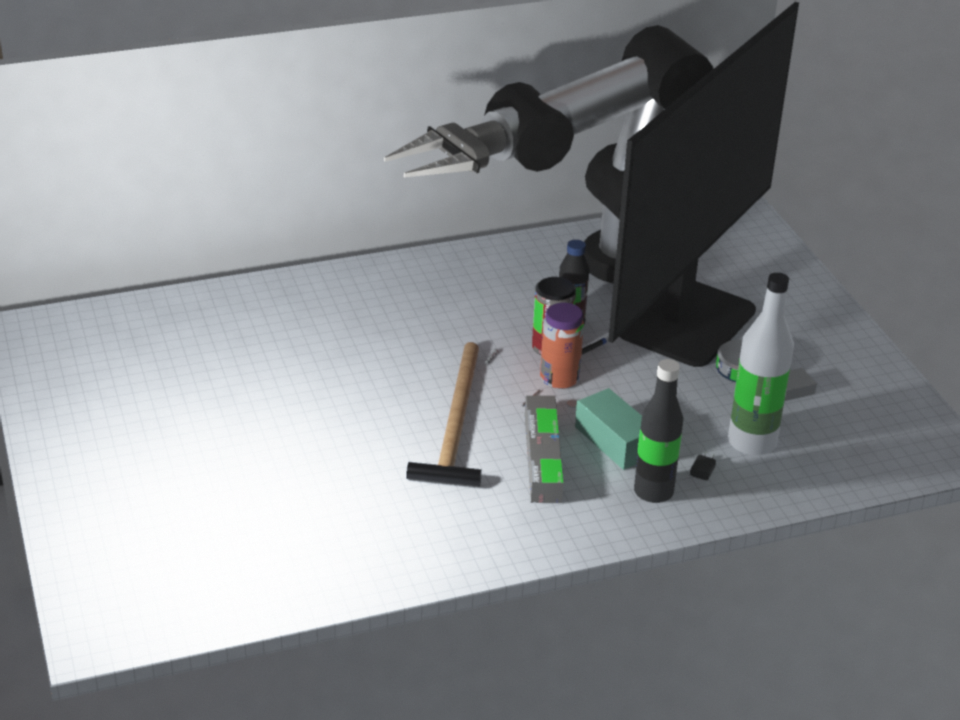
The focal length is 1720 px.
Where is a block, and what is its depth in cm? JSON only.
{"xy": [610, 426], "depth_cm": 259.2}
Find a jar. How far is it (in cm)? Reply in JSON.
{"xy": [562, 345], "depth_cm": 269.3}
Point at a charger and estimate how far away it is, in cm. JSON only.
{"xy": [703, 467], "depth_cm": 257.7}
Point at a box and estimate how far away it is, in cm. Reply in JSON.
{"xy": [543, 449], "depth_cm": 256.2}
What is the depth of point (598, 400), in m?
2.64
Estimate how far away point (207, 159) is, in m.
2.90
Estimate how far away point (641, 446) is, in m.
2.50
